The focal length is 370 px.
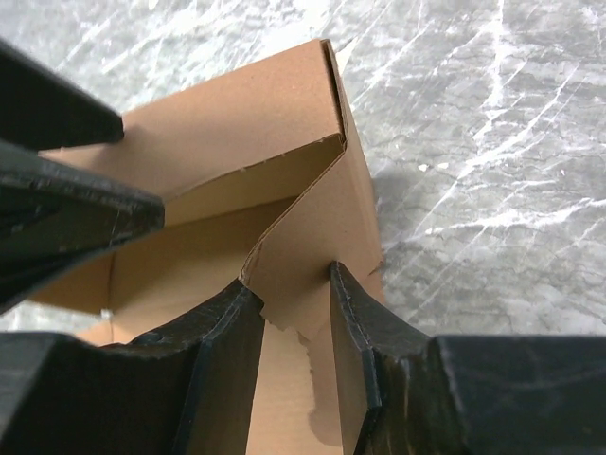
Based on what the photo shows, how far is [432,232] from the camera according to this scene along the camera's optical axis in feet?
0.634

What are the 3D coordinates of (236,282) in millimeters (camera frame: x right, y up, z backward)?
(-23, -18, -118)

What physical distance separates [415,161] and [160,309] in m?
0.171

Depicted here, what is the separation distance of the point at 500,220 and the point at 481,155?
0.118ft

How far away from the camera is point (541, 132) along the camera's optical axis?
0.621ft

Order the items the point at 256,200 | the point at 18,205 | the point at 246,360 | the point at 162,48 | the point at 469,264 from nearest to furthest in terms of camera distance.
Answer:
the point at 18,205 → the point at 246,360 → the point at 469,264 → the point at 256,200 → the point at 162,48

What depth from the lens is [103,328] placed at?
230 mm

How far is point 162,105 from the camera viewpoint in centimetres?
14.7

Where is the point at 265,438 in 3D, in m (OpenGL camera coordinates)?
(-0.022, -0.105, -0.183)

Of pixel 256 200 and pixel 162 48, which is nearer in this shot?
pixel 256 200

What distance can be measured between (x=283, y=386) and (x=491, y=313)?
109mm

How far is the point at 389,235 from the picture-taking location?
0.654ft

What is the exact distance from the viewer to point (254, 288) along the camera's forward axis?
11.9 cm

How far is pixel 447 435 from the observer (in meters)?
0.032

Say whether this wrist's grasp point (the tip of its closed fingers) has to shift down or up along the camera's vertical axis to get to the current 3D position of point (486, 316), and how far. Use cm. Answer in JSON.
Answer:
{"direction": "down", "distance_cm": 2.5}

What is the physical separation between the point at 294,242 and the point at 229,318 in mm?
36

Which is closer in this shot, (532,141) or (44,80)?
(44,80)

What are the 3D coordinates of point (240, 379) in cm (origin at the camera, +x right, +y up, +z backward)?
(-1.9, -4.2, -10.0)

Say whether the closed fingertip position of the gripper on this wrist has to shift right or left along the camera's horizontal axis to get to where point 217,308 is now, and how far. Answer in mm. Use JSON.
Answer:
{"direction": "left", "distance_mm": 18}

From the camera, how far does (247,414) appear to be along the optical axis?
10.9 cm

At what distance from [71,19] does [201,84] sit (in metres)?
0.278

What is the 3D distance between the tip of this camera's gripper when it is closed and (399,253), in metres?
0.070

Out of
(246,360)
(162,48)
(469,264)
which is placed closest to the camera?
(246,360)

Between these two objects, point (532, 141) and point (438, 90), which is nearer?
point (532, 141)

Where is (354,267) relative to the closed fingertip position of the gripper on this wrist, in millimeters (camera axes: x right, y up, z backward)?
(24, 0, -12)

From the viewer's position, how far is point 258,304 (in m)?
0.124

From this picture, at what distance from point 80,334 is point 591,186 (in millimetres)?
301
